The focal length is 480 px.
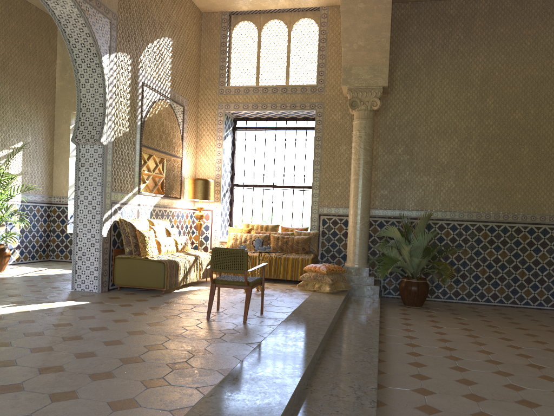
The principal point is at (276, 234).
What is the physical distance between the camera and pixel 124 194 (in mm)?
10880

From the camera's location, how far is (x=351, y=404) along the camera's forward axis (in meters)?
5.01

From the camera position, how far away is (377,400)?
5.65 metres

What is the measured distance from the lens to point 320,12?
46.7 feet

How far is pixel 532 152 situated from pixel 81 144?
37.0 ft

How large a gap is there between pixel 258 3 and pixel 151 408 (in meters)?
12.8

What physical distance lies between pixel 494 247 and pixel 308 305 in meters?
6.31

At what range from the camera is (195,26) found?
14.3 meters

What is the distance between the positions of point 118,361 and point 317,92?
10644mm

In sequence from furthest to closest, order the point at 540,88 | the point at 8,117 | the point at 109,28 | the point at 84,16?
the point at 8,117 > the point at 540,88 > the point at 109,28 > the point at 84,16

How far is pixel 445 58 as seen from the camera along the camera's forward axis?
43.5ft

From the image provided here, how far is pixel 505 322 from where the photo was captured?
10894mm

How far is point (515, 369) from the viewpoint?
23.6 ft

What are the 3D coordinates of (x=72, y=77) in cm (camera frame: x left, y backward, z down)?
(675, -1578, -517)

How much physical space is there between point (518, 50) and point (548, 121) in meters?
2.05

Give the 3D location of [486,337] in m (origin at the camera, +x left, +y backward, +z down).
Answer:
(-4.03, -9.20, 1.97)

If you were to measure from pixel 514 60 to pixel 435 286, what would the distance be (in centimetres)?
645

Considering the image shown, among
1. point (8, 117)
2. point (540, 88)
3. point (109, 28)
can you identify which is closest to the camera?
point (109, 28)

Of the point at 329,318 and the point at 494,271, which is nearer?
the point at 329,318

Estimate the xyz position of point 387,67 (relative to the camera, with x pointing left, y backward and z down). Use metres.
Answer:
(-2.89, -12.51, -4.35)

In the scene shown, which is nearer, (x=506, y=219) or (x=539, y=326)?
(x=539, y=326)

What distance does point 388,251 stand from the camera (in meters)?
12.3

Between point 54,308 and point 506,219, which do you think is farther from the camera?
point 506,219
